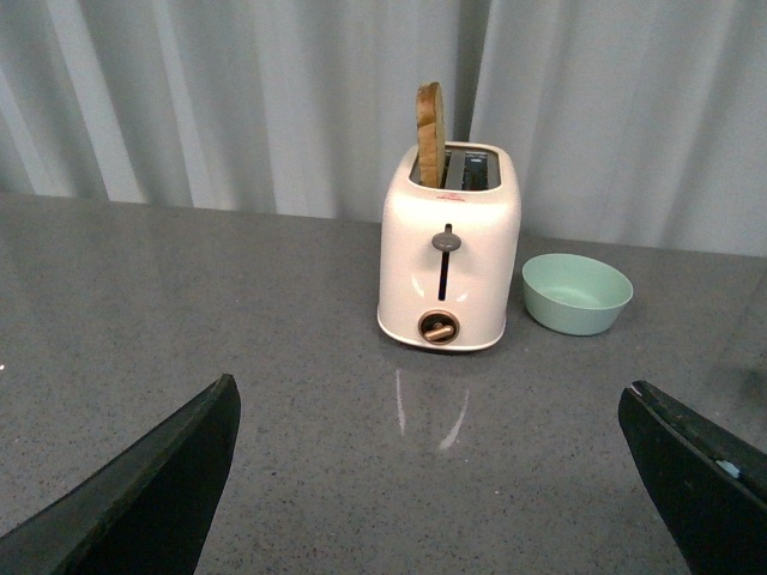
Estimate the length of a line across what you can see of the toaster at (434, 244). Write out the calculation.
Actual span: about 12.1 cm
Edge pixels: (381, 239), (515, 253)
Span in the image = sqrt((515 - 381)^2 + (253 - 239)^2) = 135 px
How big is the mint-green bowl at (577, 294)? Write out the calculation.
Actual span: about 11.5 cm
Edge pixels: (524, 294), (632, 294)
Span in the image = 632 - 524 = 108 px
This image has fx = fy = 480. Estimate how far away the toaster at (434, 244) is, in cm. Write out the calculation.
Distance = focal length * actual span / span in the image = 480 * 12.1 / 135 = 43.0 cm
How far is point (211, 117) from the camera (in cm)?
72.3
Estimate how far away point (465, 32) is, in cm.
61.2
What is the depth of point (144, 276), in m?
0.623
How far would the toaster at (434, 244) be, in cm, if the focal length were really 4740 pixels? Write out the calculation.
Distance = focal length * actual span / span in the image = 4740 * 12.1 / 135 = 424.8 cm
